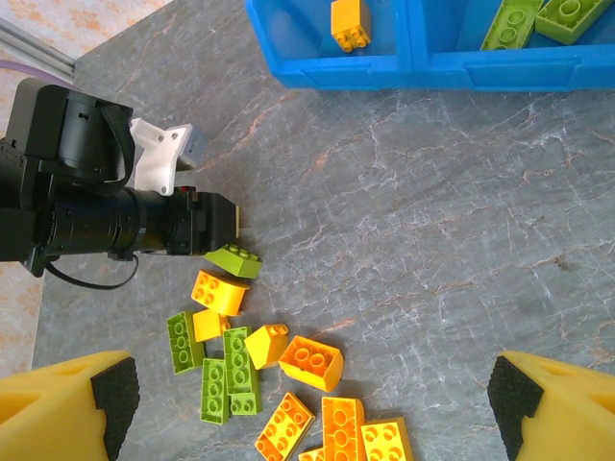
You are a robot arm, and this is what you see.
the green brick forward separation from the fingertips along the approach axis (centimetres): 27
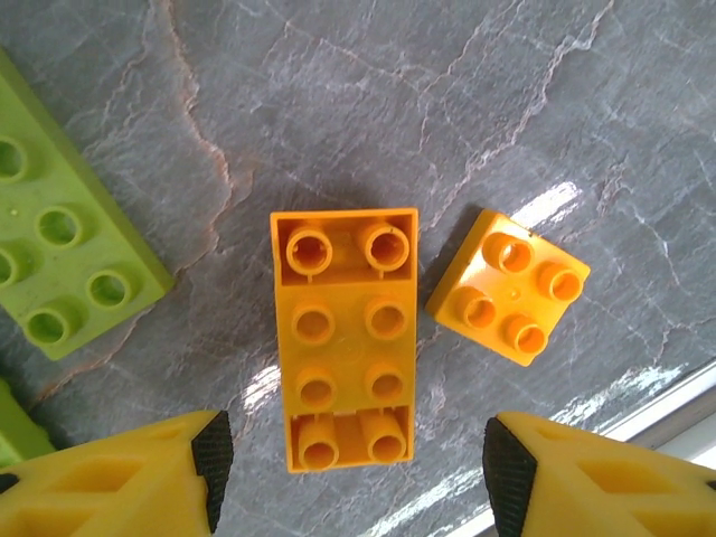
the small square orange lego seen at (509, 286) forward separation from the fingertips along the approach axis (centimetres): 3
